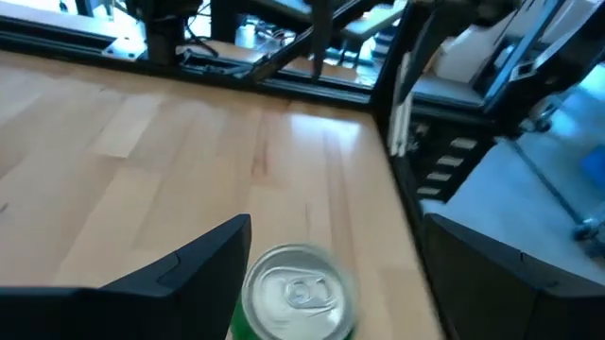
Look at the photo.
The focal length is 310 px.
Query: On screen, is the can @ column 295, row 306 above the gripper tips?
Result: No.
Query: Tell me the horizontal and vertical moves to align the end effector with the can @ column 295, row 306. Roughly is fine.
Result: Left: 1 cm, then down: 5 cm.
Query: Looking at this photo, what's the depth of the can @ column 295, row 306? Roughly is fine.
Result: 14 cm.
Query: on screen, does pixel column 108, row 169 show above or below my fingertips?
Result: Above.
